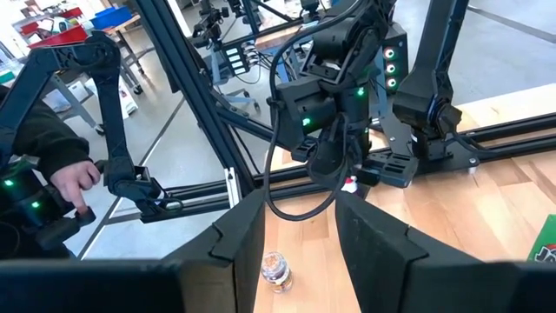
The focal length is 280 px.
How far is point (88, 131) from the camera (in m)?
3.740
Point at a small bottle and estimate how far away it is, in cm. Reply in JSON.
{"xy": [274, 269], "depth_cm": 40.9}
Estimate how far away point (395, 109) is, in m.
0.480
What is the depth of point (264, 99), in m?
2.925
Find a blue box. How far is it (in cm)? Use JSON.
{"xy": [113, 16], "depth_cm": 422.8}
